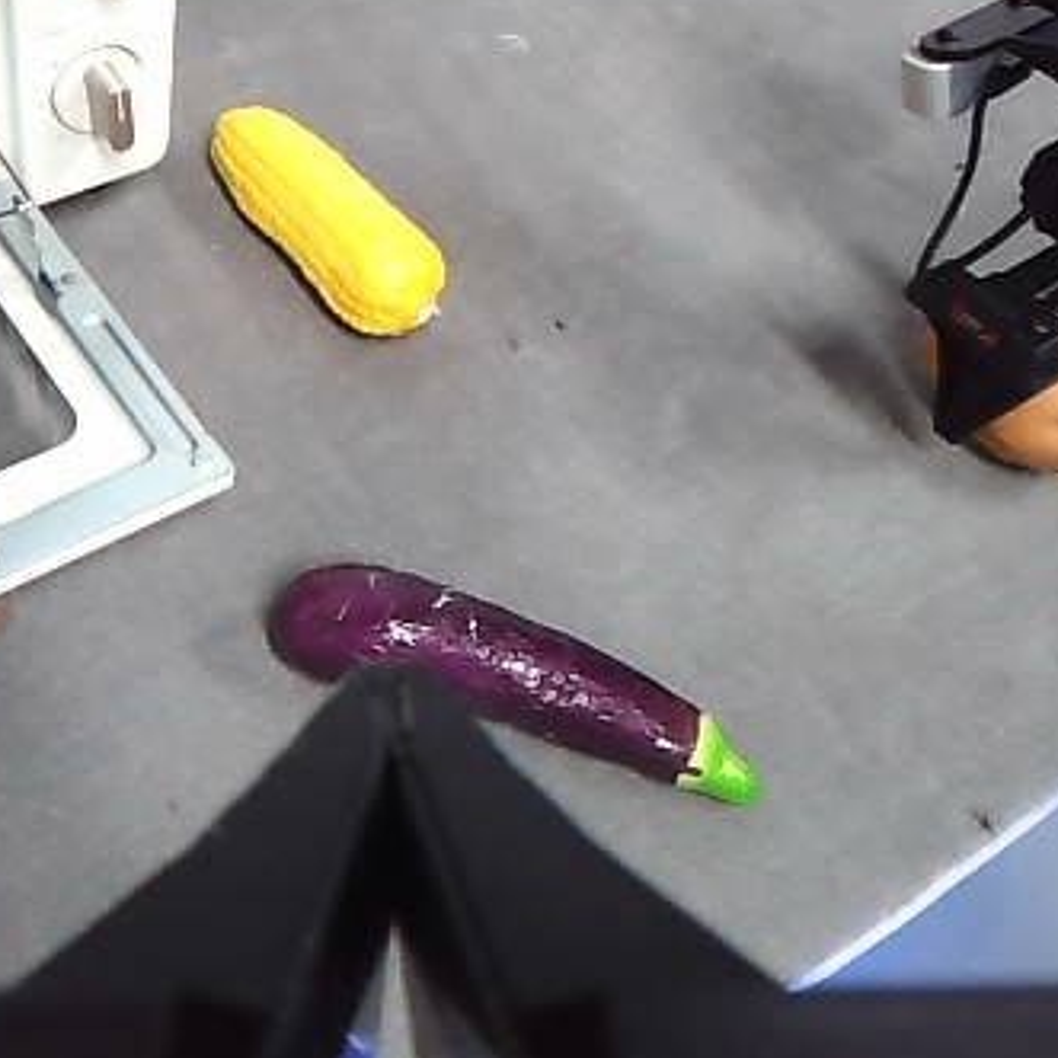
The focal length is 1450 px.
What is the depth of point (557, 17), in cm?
73.3
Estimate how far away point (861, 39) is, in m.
0.76
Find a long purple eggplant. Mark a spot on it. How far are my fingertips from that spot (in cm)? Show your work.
Where the fingertips would meet: pixel (400, 766), depth ≈ 12.3 cm
Long purple eggplant: pixel (516, 669), depth ≈ 47.9 cm
Forward = object depth - fingertip depth = 47.9 - 12.3 = 35.6 cm
Right of the fingertips ≈ 4.1 cm
Down from the fingertips ≈ 5.4 cm
Total distance = √(forward² + right² + down²) = √(35.6² + 4.1² + 5.4²) = 36.2 cm
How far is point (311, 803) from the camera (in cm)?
10.1
